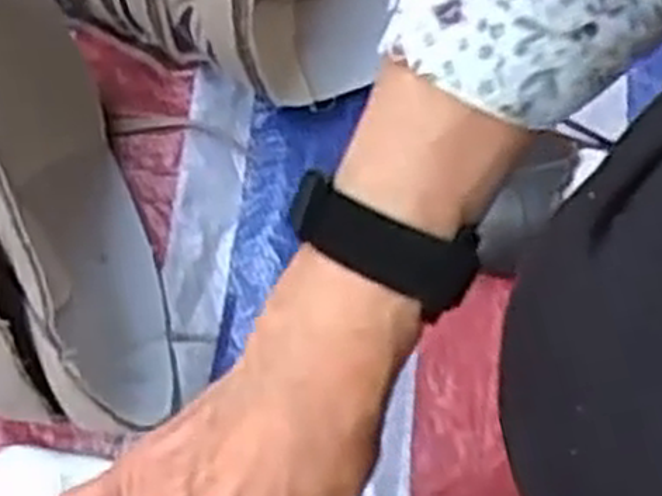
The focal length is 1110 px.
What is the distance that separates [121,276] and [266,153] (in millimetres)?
119

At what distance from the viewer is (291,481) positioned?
1.253ft

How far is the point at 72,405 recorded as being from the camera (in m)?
0.538

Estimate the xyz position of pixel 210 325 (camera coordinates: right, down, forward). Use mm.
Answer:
(-69, 43, 638)

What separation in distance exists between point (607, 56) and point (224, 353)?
33.8 cm

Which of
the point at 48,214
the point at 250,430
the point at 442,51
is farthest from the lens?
the point at 48,214

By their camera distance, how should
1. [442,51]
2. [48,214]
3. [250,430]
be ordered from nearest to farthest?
[442,51] < [250,430] < [48,214]

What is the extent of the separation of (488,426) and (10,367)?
0.852ft

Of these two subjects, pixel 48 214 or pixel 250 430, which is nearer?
pixel 250 430

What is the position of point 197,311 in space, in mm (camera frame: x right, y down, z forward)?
(-77, 35, 640)

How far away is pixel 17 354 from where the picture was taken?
52.4cm

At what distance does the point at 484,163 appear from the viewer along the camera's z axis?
0.357m

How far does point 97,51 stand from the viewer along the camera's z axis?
69.2 centimetres

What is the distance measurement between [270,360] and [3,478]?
25.7 cm

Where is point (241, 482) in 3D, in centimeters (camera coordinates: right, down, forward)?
(-3.1, 7.9, 38.8)

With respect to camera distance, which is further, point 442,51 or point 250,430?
point 250,430

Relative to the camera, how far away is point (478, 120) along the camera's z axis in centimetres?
35.1

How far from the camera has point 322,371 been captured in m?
0.374

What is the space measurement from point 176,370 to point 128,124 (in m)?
0.158

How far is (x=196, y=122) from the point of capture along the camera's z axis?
0.675 metres

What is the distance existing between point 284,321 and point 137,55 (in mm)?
358

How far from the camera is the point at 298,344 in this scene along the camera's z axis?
0.376m

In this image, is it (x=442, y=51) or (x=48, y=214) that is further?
(x=48, y=214)
